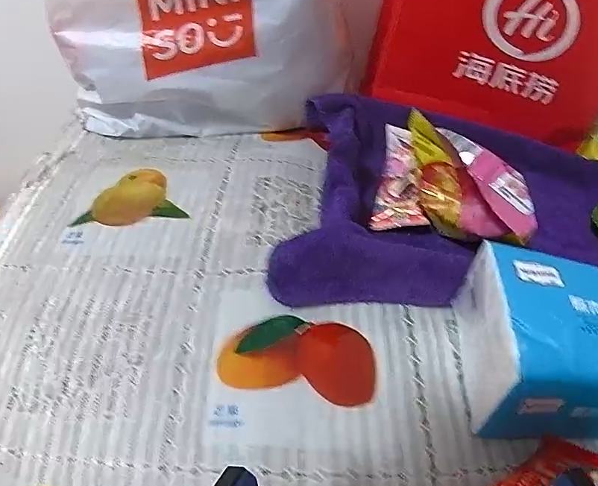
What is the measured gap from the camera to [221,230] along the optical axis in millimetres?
299

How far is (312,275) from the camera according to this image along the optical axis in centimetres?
24.9

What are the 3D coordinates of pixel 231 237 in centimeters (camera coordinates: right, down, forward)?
(-4.3, -0.5, 29.4)

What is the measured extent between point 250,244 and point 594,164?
1.168ft

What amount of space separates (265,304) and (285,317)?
0.014 metres

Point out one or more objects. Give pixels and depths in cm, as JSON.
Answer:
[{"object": "purple towel", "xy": [354, 260], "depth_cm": 24.6}, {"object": "red paper bag", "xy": [518, 7], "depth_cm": 32.1}, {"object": "red packet", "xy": [526, 484], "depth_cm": 15.7}, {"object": "blue tissue pack", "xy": [585, 349], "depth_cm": 17.6}]

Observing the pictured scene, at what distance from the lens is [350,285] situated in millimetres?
254

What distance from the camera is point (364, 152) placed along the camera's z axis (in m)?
0.386

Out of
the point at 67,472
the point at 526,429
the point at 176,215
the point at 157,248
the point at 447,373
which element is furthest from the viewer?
the point at 176,215

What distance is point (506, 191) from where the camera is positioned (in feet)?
0.824

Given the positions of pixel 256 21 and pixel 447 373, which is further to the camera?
pixel 256 21

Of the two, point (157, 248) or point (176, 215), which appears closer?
point (157, 248)

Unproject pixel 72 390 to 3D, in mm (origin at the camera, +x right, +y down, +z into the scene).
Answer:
(-118, 65, 204)

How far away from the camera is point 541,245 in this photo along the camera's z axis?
0.322m

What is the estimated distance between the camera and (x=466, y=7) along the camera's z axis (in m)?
0.332

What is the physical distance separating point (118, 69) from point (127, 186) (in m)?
0.101

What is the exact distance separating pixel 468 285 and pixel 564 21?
270mm

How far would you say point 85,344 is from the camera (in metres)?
0.225
